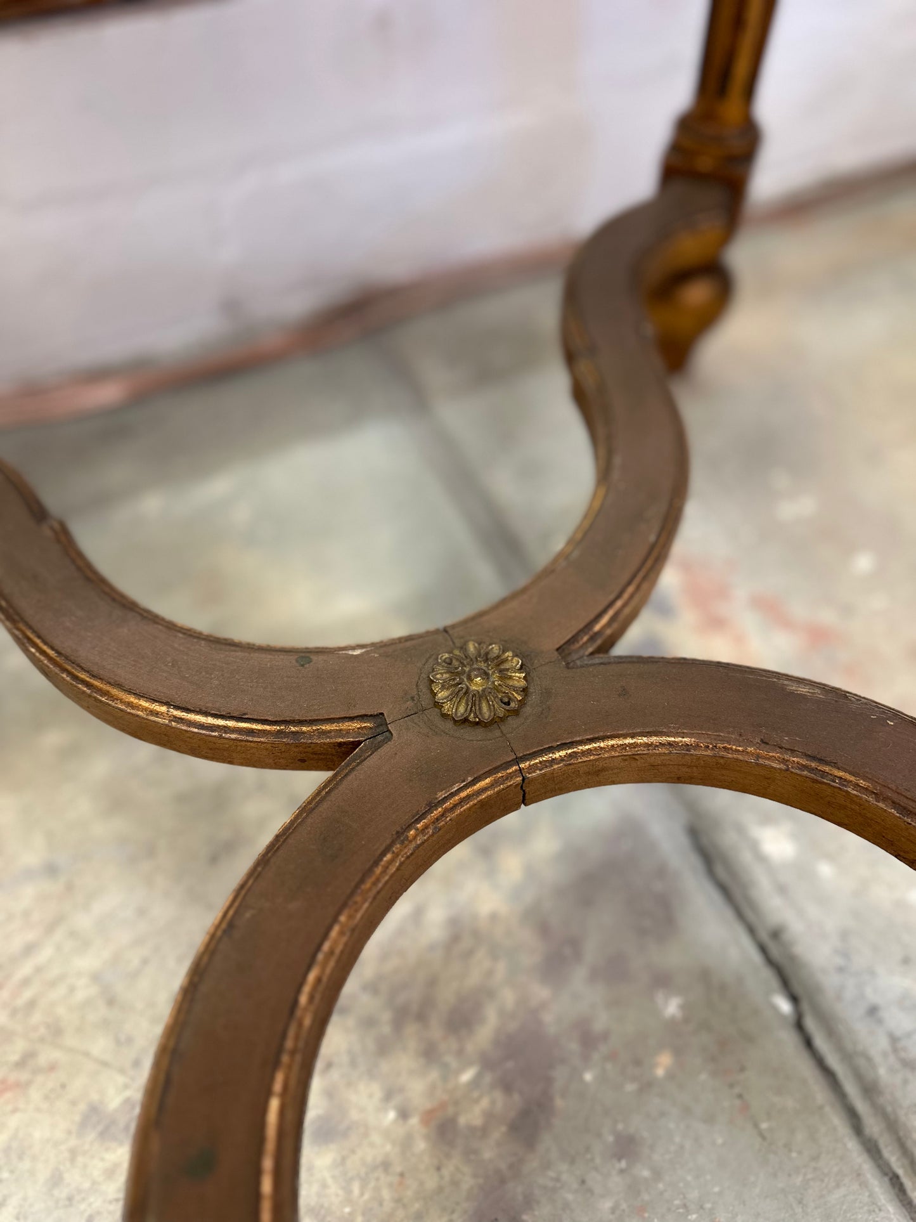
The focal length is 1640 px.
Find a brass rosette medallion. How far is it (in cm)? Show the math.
Pixel: (478, 683)
Opposite edges: (430, 685), (527, 682)
Span in the image = √((527 - 430)² + (685 - 682)²) = 97 px
Real span ≈ 3.0 cm
Distance from the camera = focal length · real span / span in the image = 1640 · 3.0 / 97 = 50.7 cm
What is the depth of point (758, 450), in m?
0.754
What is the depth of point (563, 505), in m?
0.726
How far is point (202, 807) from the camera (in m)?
0.615
